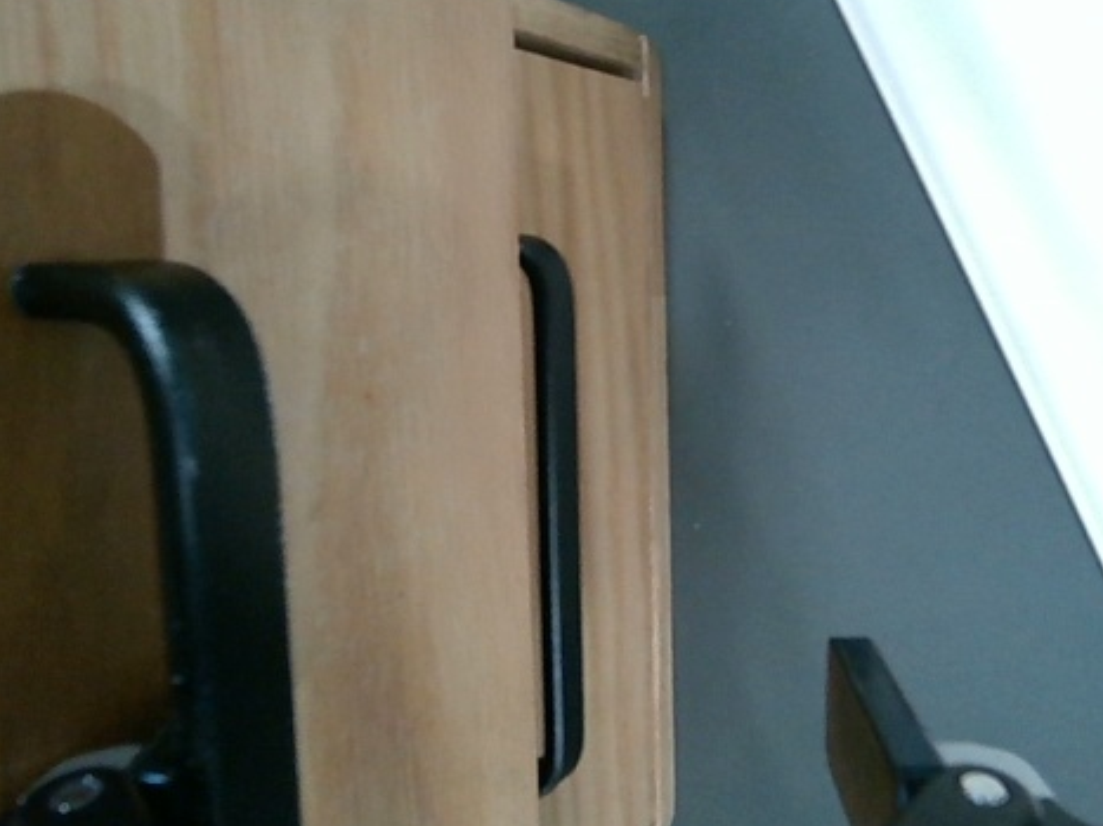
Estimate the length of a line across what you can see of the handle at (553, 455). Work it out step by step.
Physical size ≈ 16.0 cm
Opposite edges: (546, 241), (565, 776)
Size in the image = sqrt((565 - 546)^2 + (776 - 241)^2) = 535 px
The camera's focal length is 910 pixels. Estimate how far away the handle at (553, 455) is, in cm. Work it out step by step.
Distance = focal length * physical size / size in the image = 910 * 16.0 / 535 = 27.2 cm
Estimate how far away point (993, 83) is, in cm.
30.6
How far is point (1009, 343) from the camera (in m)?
0.312
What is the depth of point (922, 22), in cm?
31.5
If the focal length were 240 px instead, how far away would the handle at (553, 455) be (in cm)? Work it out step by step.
Distance = focal length * physical size / size in the image = 240 * 16.0 / 535 = 7.2 cm
